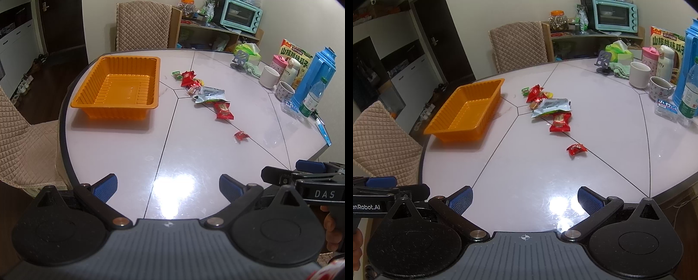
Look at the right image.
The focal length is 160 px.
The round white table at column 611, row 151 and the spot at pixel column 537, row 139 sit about 19 cm from each other.
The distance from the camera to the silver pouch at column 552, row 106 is 44 cm.
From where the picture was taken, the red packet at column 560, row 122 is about 39 cm away.
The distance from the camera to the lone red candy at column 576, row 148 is 34 cm.
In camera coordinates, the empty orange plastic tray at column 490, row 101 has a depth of 45 cm.
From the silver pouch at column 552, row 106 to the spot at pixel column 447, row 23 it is 309 cm.
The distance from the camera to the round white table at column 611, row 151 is 34 cm.
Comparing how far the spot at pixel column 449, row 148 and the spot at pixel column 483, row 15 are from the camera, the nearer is the spot at pixel column 449, row 148.
